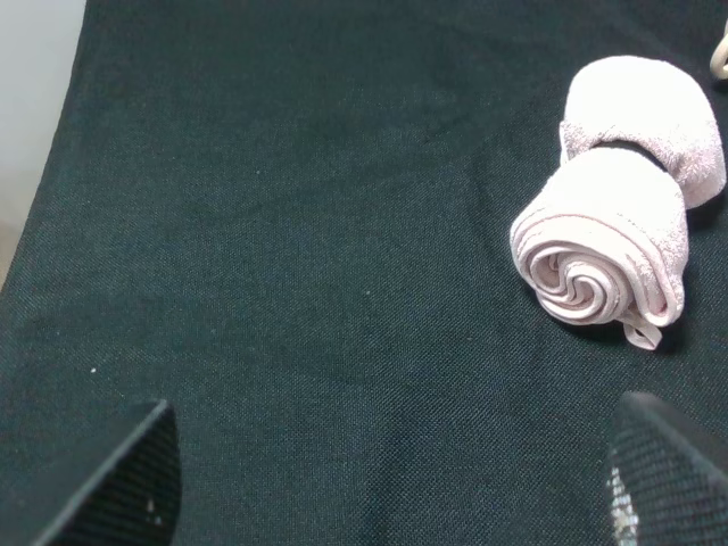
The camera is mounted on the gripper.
The spot at pixel x=398, y=372 is less than 20 centimeters from camera, true? (yes/no)
no
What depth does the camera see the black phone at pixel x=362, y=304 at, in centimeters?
I'd need a view that shows the black phone, and this one doesn't.
Judging by depth only, is the spot at pixel x=460, y=80 nearer to the viewer than the spot at pixel x=528, y=225? (yes/no)
no
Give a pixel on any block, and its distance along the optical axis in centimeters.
I can't see the block here.
Are the camera and the towel at pixel x=614, y=217 more than 20 centimeters apart? (yes/no)
yes
